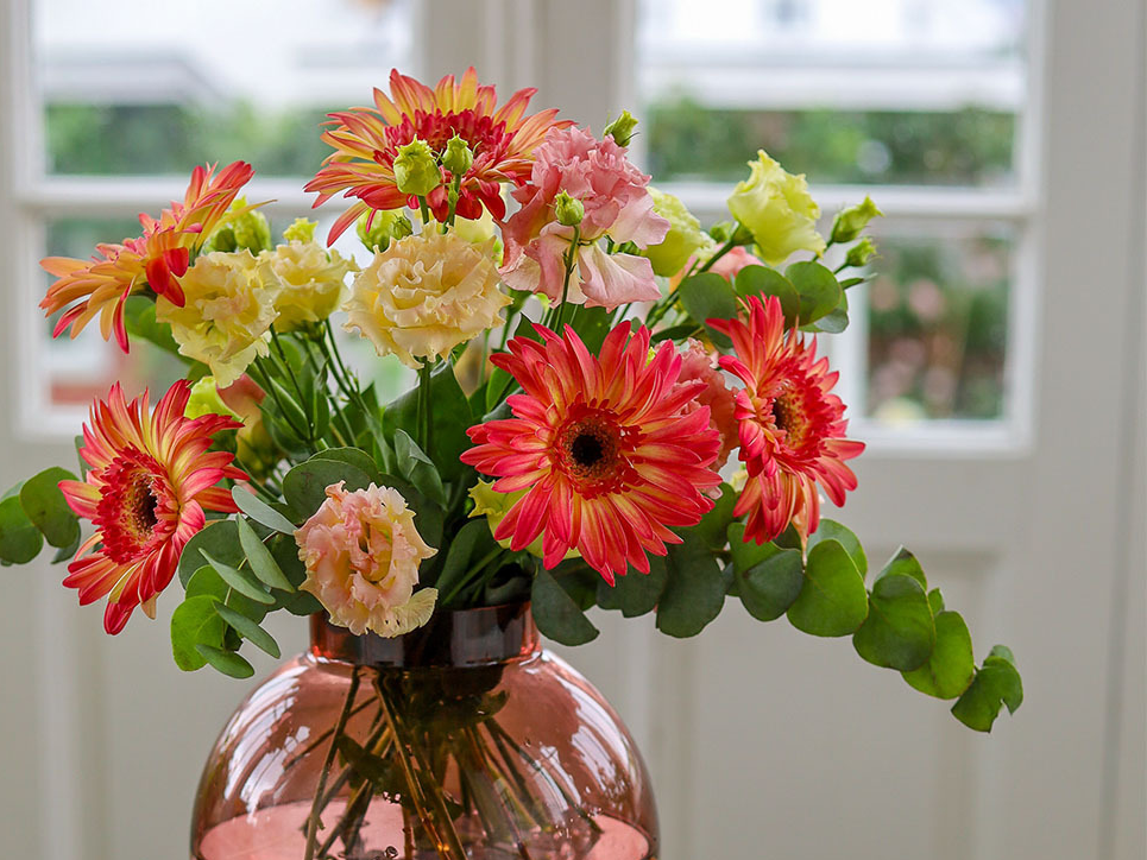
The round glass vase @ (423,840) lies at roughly 947mm from the camera.
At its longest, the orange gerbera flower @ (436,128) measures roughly 114mm.
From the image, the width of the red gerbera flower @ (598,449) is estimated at 106mm.
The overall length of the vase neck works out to 100mm.
